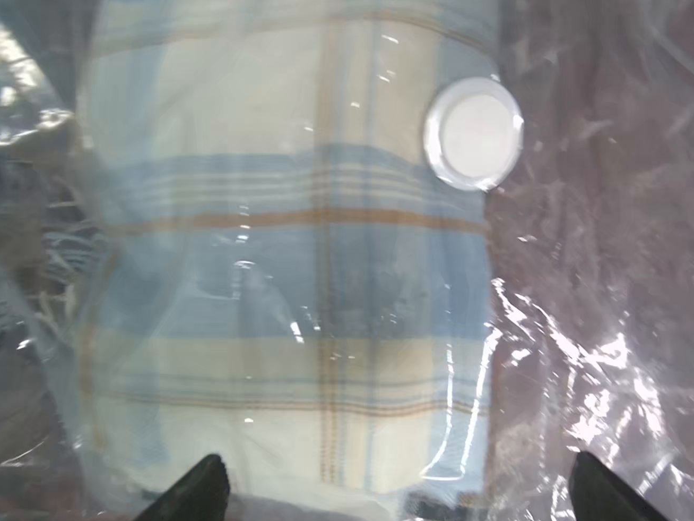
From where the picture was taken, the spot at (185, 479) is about 8.8 cm away.
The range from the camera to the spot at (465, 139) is 17.2 cm.
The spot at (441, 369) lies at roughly 17.7 cm from the camera.
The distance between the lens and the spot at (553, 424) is 23.4 cm.
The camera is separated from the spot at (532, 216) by 24.6 cm.
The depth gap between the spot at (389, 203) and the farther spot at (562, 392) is 6.5 cm.
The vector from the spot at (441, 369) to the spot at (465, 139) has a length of 10.9 cm.
